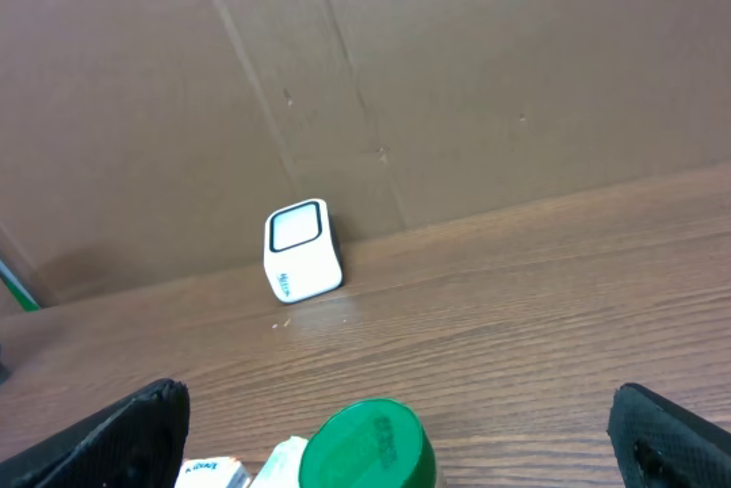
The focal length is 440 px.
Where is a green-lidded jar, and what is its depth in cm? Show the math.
Position in the image: (368, 452)
Edges: (309, 443), (429, 443)
Size in pixels = 429 - 309 = 120 px
True size ≈ 6.5 cm
Distance from the camera = focal length * true size / size in pixels = 440 * 6.5 / 120 = 23.8 cm
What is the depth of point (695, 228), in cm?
44.0
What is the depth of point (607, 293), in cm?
39.6
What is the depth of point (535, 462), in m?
0.27
